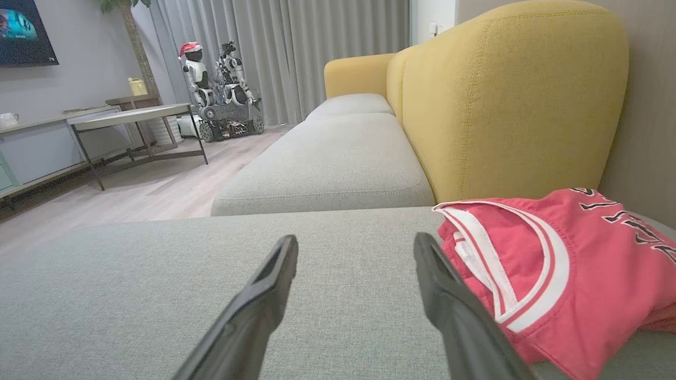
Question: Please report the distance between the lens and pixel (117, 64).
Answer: I'd estimate 293.1cm.

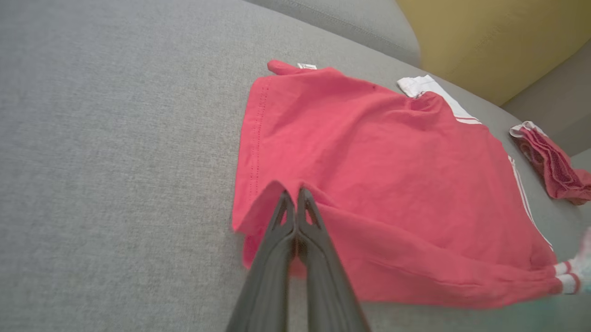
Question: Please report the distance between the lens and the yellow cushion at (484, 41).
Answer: I'd estimate 54.5cm.

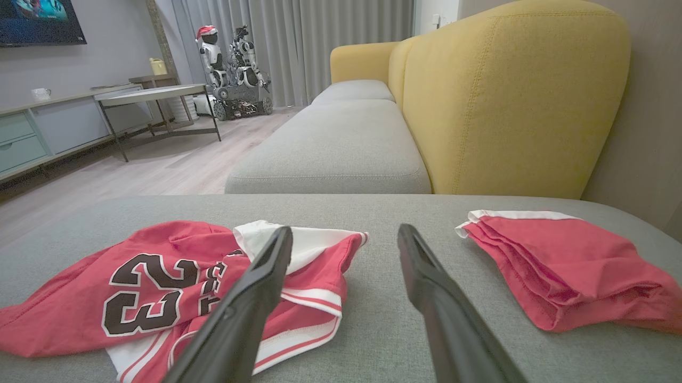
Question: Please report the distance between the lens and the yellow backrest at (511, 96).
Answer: I'd estimate 47.5cm.

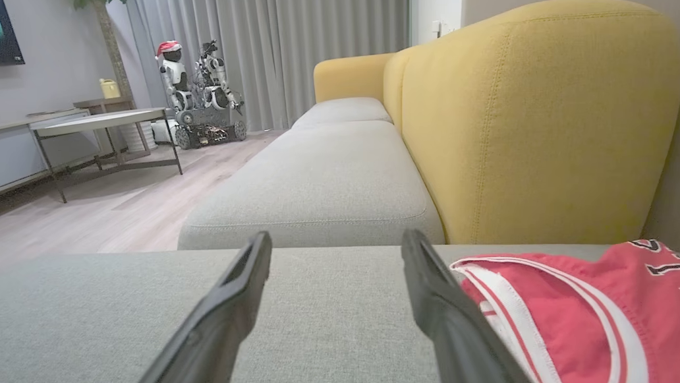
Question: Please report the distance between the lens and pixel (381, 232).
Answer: I'd estimate 62.2cm.

